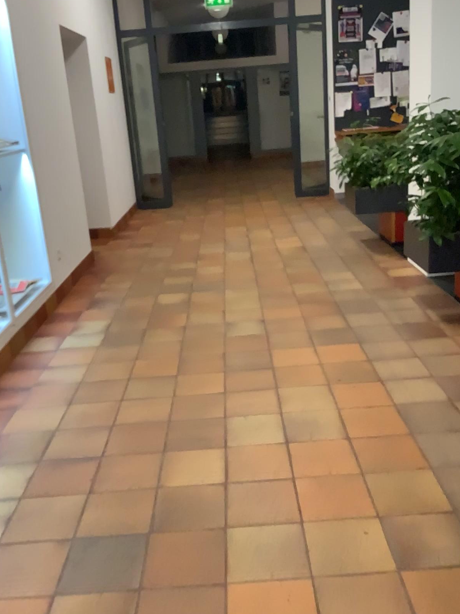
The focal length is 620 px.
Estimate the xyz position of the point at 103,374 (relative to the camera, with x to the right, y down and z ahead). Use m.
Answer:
(-0.67, 0.36, 3.28)

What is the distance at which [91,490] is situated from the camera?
7.57ft

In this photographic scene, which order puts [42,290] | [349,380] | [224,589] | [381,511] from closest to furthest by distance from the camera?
[224,589] < [381,511] < [349,380] < [42,290]

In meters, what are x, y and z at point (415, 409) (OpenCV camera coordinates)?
(0.80, 0.44, 2.68)

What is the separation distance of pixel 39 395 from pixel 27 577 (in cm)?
128

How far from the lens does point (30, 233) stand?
175 inches

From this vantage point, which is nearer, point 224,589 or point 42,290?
point 224,589

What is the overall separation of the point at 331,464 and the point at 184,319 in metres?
1.86

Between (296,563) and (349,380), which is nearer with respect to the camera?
(296,563)

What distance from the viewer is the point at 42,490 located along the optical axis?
7.65 ft

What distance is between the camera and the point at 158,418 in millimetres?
2793

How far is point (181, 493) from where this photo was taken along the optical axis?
7.41 ft

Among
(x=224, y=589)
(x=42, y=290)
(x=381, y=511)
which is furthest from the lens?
(x=42, y=290)

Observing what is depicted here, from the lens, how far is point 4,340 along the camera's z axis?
3.59 metres

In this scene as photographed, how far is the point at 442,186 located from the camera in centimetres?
345

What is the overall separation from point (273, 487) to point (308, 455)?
9.3 inches

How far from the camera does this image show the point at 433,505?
2082 millimetres

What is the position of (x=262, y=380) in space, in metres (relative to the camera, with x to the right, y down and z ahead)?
(0.16, 0.36, 3.08)

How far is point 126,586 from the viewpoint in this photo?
6.06ft

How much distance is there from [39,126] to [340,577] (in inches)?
160

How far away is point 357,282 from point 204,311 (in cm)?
116

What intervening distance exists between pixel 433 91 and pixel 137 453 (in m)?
3.14
